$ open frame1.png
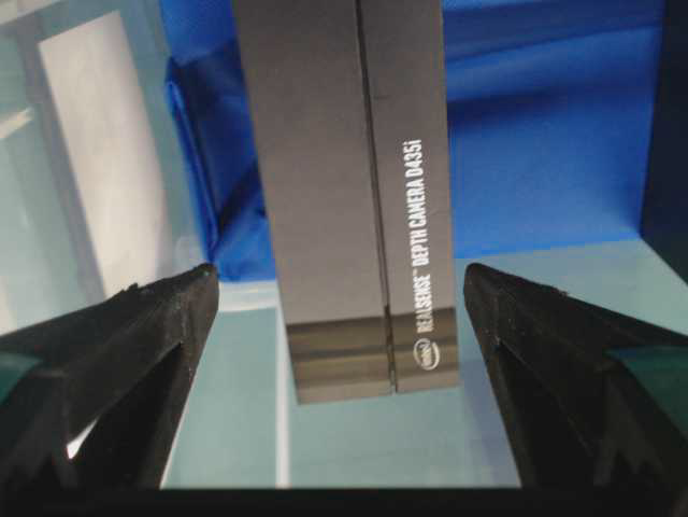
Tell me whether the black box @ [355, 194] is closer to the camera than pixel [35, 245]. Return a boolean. false
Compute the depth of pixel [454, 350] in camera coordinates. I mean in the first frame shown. 21.4 cm
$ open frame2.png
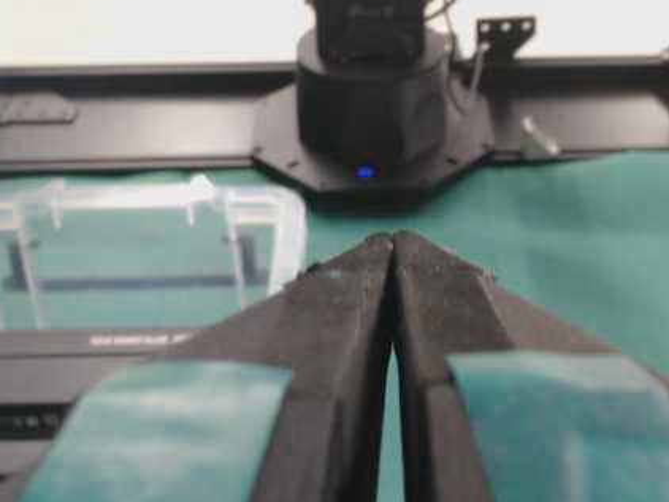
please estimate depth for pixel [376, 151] 69.9 cm
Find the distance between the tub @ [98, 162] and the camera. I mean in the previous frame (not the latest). 18.2 cm
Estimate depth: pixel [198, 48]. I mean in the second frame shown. 177.1 cm
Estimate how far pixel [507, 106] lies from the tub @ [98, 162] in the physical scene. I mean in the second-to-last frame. 16.4 cm
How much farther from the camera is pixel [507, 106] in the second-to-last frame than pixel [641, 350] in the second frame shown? 13.1 cm
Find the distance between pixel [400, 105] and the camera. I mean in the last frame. 68.1 cm
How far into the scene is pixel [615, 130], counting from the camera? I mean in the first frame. 28.2 cm
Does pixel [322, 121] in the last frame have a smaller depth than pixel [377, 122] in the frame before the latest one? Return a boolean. false
